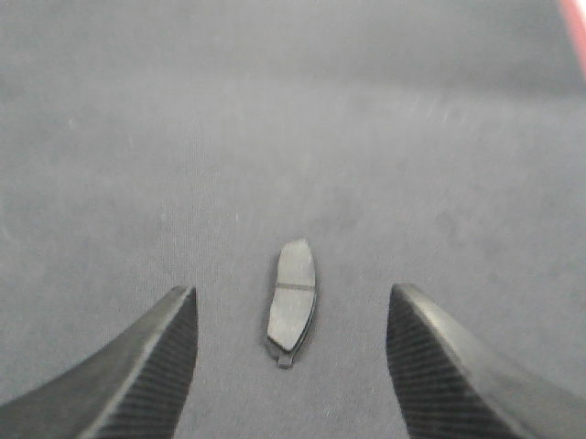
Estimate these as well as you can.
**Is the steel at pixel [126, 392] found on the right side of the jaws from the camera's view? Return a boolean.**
False

